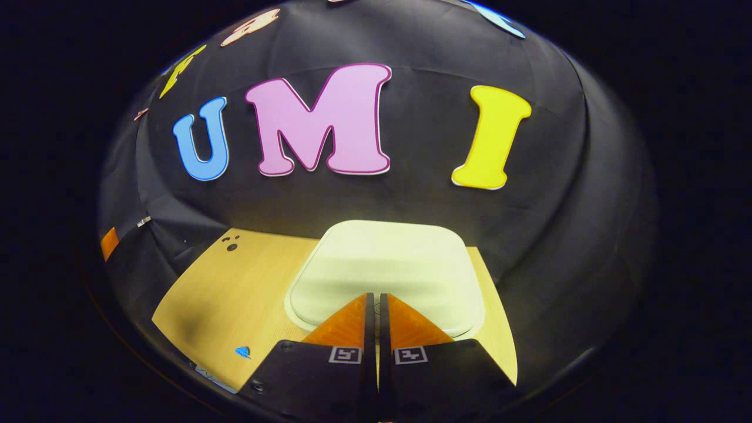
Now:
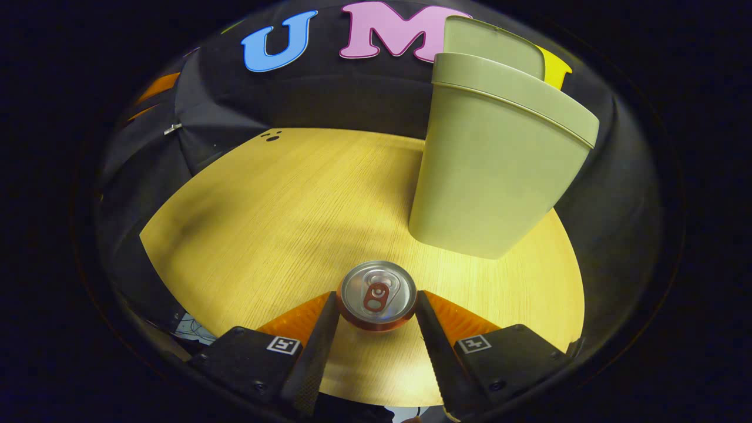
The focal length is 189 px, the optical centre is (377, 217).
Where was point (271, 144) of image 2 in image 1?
[233, 254]
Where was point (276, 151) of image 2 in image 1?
[240, 262]
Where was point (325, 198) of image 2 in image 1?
[279, 331]
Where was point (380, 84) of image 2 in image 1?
[308, 201]
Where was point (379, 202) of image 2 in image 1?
hidden
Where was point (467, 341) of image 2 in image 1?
on the gripper
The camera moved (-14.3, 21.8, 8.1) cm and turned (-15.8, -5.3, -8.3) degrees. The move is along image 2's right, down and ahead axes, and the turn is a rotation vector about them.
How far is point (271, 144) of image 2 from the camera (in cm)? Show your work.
Match in image 1: (233, 254)
Lens distortion: too large to triangulate
Depth by eye ≈ 55.2 cm
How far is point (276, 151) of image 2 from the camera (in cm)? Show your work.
Match in image 1: (240, 262)
Lens distortion: too large to triangulate
Depth by eye ≈ 51.0 cm
